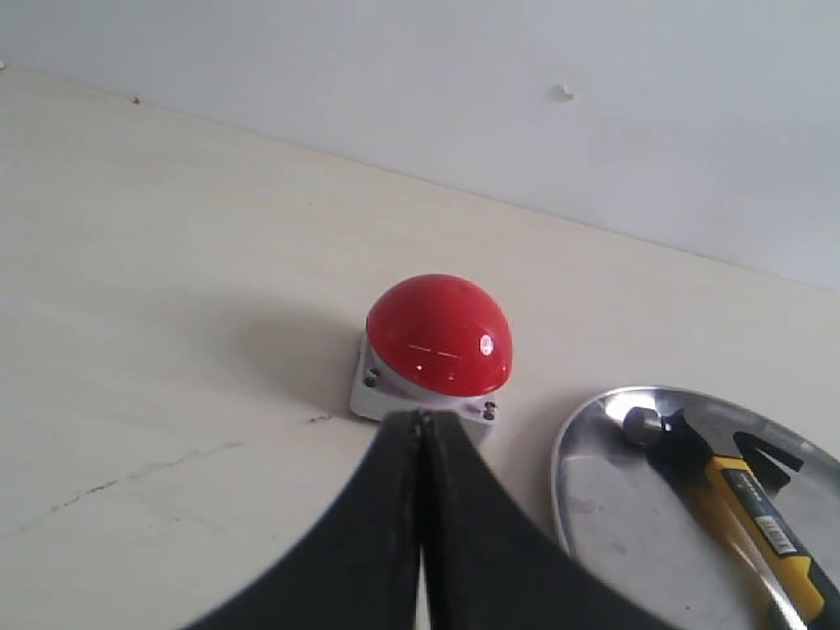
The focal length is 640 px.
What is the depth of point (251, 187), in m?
0.57
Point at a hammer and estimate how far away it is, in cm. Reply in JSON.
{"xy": [735, 492], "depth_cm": 37.2}
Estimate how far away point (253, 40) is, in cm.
60.3
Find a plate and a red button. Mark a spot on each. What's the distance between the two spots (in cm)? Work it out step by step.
Plate: pixel (604, 512), depth ≈ 36.6 cm
Red button: pixel (439, 335), depth ≈ 34.9 cm
Offset in the image plane ≈ 13.7 cm
Depth offset = 36.6 − 34.9 = 1.7 cm
Distance = √(offset in the image plane² + depth offset²) = √(13.7² + 1.7²) = 13.8 cm
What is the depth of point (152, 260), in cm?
44.6
